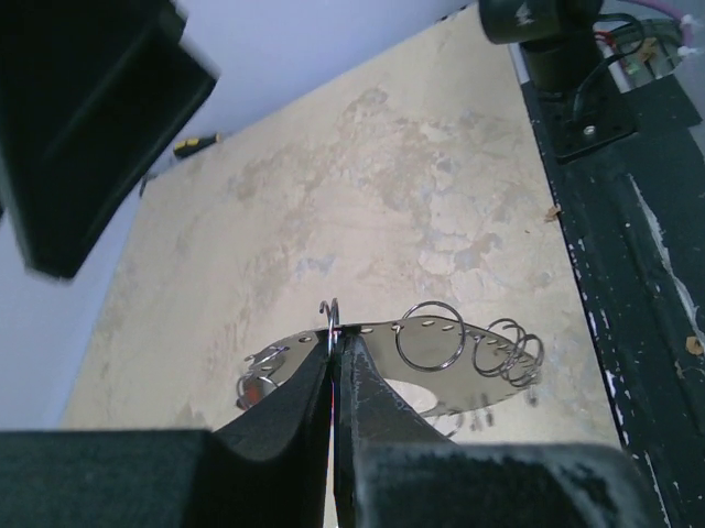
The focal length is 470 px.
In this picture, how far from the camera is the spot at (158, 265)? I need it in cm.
75.1 centimetres
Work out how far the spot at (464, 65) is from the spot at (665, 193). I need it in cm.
31.2 centimetres
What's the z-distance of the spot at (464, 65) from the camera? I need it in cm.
58.0 centimetres
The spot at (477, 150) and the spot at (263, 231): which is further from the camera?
The spot at (263, 231)
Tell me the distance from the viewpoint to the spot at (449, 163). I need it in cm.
51.1 centimetres
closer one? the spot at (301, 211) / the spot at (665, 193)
The spot at (665, 193)
